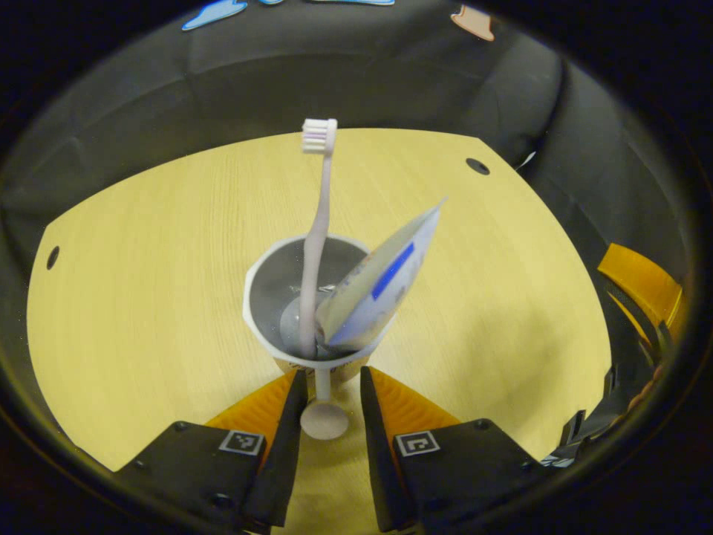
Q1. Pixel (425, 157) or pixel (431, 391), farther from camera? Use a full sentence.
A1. Measured from the camera, the farther of pixel (425, 157) and pixel (431, 391) is pixel (425, 157).

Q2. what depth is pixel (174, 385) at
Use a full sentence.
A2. Pixel (174, 385) is at a depth of 15.2 cm.

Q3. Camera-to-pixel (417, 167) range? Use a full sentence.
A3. The z-distance from the camera to pixel (417, 167) is 35.6 cm.

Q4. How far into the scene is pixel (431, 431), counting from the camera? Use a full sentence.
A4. The distance between the camera and pixel (431, 431) comes out to 6.4 cm.

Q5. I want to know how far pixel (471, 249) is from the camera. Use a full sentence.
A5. In camera coordinates, pixel (471, 249) has a depth of 28.9 cm.

